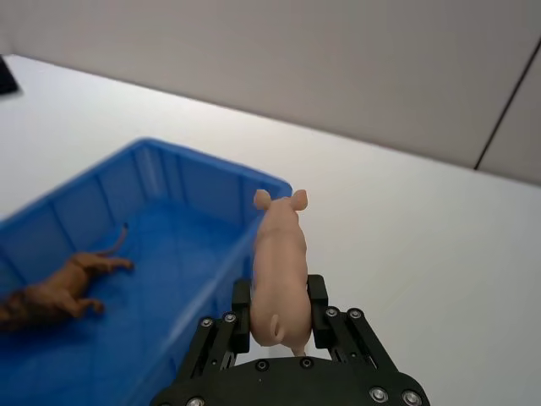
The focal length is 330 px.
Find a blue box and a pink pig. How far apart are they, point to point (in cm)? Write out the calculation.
Blue box: at (183, 199), depth ≈ 36.7 cm
Pink pig: at (281, 310), depth ≈ 14.8 cm
Offset in the image plane ≈ 11.3 cm
Depth offset = 36.7 − 14.8 = 21.9 cm
Distance = √(offset in the image plane² + depth offset²) = √(11.3² + 21.9²) = 24.6 cm
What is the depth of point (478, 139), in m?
0.429
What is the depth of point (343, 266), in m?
0.320
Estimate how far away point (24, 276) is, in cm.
26.9
